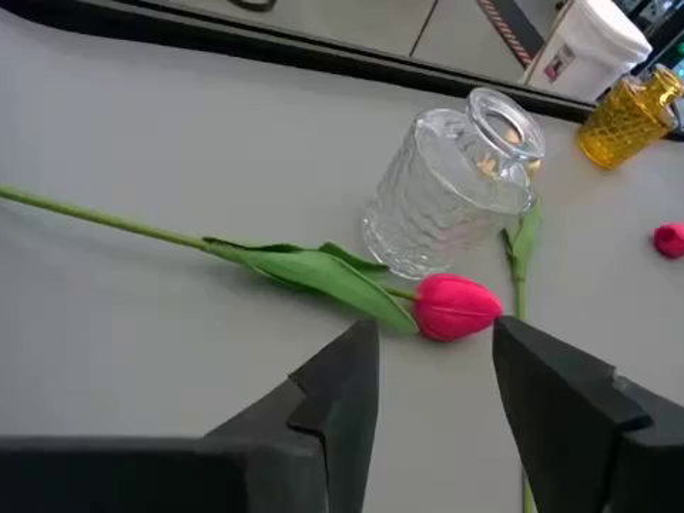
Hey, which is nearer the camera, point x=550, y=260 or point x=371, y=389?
Point x=371, y=389.
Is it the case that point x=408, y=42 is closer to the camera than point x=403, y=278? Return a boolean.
False
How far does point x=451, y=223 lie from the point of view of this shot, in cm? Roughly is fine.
23 centimeters.
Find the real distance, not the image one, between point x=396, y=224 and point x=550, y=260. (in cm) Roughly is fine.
16 centimeters.
